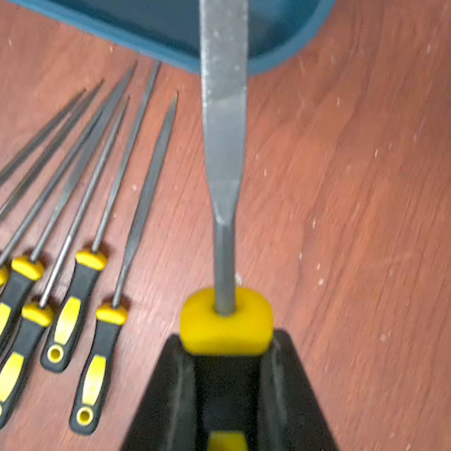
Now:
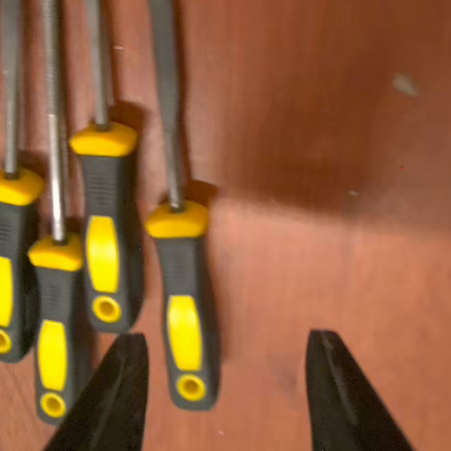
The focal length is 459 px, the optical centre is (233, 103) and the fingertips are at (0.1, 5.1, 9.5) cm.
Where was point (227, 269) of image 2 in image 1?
[126, 350]
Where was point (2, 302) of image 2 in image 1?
out of view
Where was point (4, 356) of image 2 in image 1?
out of view
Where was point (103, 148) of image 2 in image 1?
[91, 262]
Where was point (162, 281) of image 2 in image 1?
[91, 345]
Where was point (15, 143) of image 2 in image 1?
[41, 244]
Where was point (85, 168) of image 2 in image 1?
[76, 269]
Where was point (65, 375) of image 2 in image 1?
[10, 391]
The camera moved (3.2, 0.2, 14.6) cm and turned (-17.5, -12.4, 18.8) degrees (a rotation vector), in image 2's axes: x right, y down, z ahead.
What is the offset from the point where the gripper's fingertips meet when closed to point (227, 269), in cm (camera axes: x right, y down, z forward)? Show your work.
Same point in image 1: (126, 350)
Lens distortion: small, but non-square pixels can throw off triangulation
Estimated depth ≈ 14.2 cm
Right of the camera ≈ -0.2 cm
Down from the camera ≈ 4.8 cm
Offset = (right, down, depth) - fingertips = (-0.2, 4.8, 14.2) - (0.1, 5.1, 9.5) = (-0.3, -0.3, 4.7) cm
Between the fingers? no
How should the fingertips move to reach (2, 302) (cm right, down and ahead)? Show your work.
Same point in image 1: out of view, so can't triangulate
Estimated depth ≈ 14.2 cm
Right of the camera ≈ -7.2 cm
Down from the camera ≈ 5.8 cm
Offset = (right, down, depth) - fingertips = (-7.2, 5.8, 14.2) - (0.1, 5.1, 9.5) = (-7.3, 0.7, 4.7) cm
Between the fingers? no
